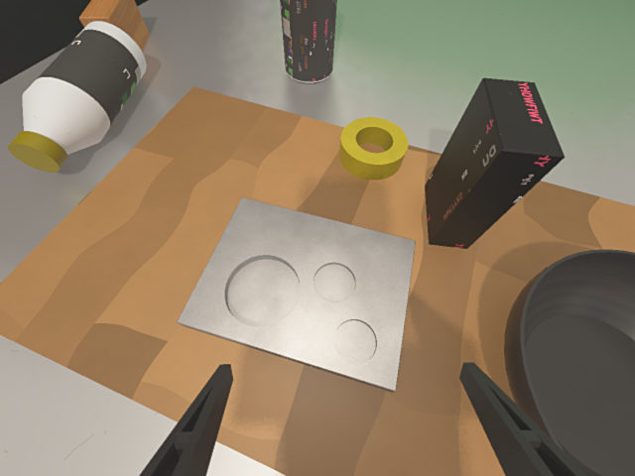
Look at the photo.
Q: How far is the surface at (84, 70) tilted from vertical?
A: 54 degrees
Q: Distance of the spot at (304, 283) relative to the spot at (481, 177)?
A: 0.12 metres
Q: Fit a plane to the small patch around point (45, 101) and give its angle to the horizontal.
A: 30 degrees
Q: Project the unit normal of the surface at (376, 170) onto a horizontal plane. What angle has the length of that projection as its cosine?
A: 0 degrees
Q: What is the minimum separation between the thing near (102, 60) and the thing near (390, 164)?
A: 0.20 metres
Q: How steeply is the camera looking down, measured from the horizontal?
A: 61 degrees
